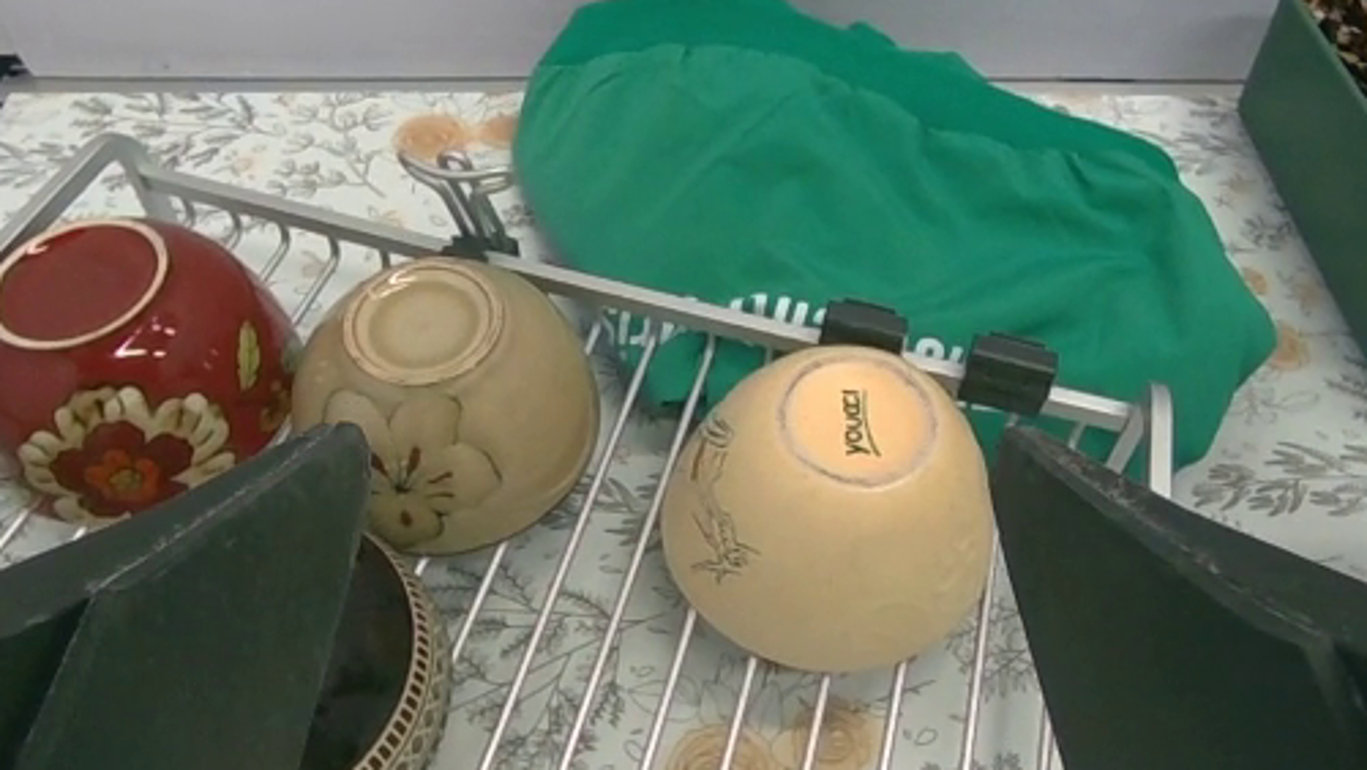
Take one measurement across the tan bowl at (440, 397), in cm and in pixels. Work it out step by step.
Actual span ≈ 9.9 cm
Edge pixels: (360, 283), (540, 517)
Span in pixels = sqrt((540 - 360)^2 + (517 - 283)^2) = 295 px
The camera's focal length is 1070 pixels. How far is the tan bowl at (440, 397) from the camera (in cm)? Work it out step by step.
Depth = focal length * actual span / span in pixels = 1070 * 9.9 / 295 = 35.9 cm
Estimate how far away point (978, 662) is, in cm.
38.8
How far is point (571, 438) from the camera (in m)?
0.372
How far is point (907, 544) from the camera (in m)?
0.315
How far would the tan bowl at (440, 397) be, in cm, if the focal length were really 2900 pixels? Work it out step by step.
Depth = focal length * actual span / span in pixels = 2900 * 9.9 / 295 = 97.3 cm
